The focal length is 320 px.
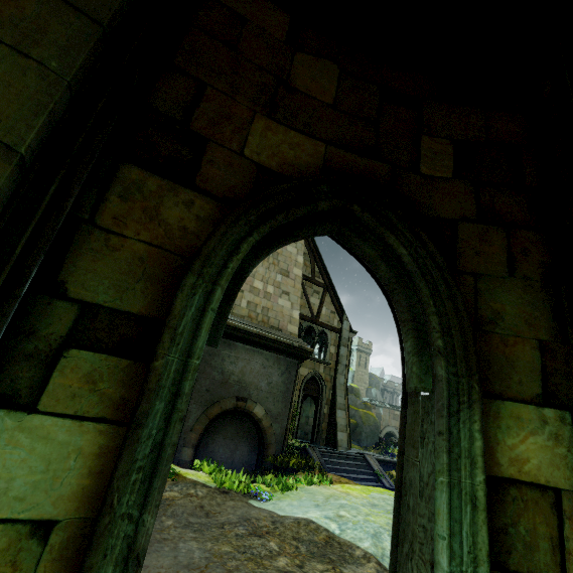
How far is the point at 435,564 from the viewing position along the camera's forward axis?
1581mm

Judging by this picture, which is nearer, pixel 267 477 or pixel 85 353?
pixel 85 353

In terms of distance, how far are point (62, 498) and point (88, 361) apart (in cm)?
53

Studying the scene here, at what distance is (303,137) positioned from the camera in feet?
7.63

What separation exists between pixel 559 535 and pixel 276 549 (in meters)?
6.10

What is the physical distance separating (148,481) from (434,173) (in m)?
2.66

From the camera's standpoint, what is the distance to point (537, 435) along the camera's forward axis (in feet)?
5.75

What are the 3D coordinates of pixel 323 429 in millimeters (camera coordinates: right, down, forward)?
(2061, 7816, 17633)

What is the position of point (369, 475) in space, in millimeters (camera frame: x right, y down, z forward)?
(4012, 9146, 15530)

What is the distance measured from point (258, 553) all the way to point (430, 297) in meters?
6.23

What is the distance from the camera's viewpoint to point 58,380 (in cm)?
139

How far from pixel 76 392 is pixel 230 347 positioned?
36.9ft

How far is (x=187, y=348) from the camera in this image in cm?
166

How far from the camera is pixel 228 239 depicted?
187 cm

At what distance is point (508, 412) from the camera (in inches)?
71.1

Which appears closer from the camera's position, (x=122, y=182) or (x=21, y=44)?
(x=21, y=44)

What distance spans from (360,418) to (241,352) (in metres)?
26.1

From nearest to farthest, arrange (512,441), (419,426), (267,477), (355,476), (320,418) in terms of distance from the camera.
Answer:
(512,441) < (419,426) < (267,477) < (355,476) < (320,418)

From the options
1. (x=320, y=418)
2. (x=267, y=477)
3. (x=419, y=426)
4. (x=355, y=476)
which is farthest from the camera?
(x=320, y=418)

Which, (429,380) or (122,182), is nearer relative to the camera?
(122,182)

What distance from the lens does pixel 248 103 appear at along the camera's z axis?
87.6 inches

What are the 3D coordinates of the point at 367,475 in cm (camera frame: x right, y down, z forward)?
(390, 910, 1546)

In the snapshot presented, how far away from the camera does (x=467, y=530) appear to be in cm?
159
